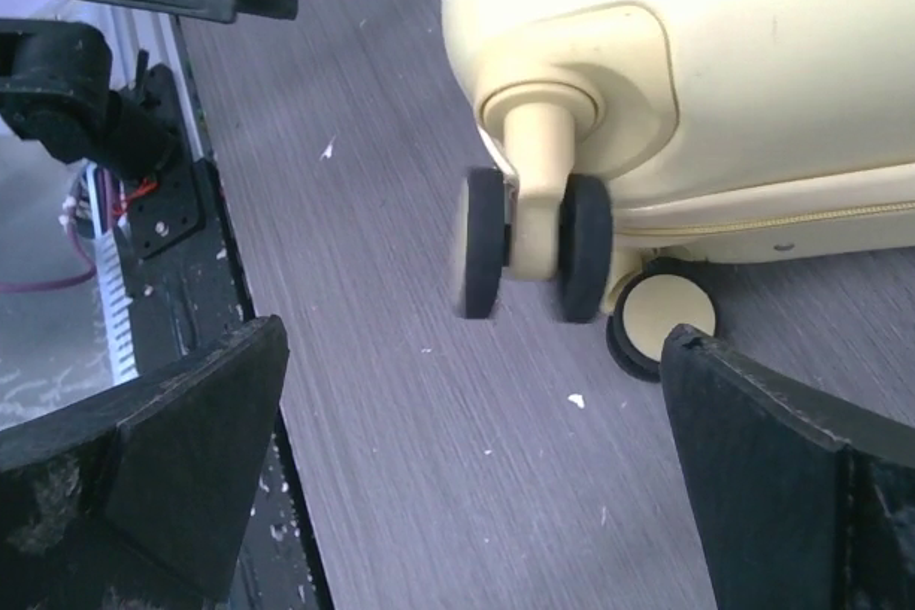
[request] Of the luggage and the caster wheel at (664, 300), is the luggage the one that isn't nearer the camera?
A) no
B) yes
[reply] A) no
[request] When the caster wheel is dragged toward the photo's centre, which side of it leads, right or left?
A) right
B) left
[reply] B) left
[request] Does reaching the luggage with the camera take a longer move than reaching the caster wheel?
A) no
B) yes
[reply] A) no
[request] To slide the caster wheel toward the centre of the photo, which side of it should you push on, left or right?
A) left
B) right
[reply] B) right
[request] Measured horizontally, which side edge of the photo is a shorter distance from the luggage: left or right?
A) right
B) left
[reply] A) right
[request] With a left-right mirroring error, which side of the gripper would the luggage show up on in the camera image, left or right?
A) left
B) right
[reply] A) left
